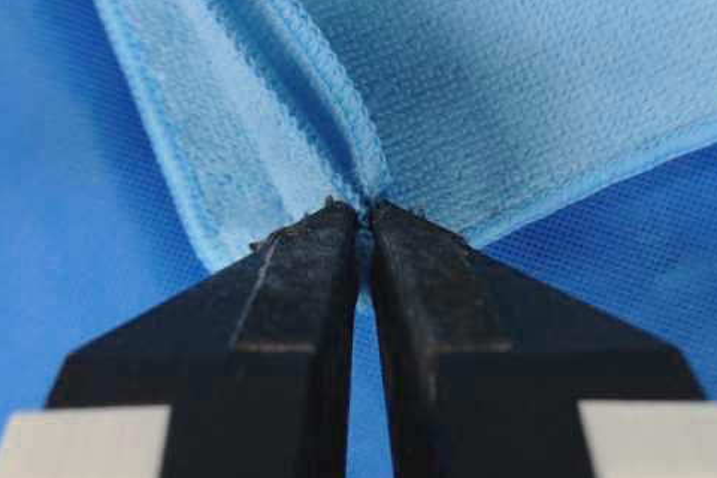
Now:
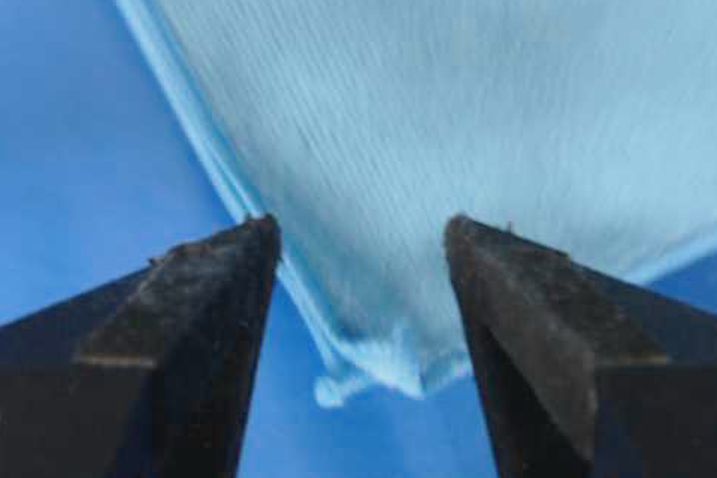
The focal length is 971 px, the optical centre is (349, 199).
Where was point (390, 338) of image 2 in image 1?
moved
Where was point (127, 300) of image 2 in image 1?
on the gripper
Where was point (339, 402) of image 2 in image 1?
hidden
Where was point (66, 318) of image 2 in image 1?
on the gripper
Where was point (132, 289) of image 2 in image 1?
on the gripper
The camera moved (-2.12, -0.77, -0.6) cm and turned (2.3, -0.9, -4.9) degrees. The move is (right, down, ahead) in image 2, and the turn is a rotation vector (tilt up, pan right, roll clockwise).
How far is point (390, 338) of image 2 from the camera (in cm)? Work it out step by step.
In image 1: it moved, so can't triangulate
Depth by eye ≈ 20.4 cm
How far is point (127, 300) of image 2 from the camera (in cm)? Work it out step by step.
In image 1: it moves with the camera, so can't triangulate
Depth by eye ≈ 10.7 cm
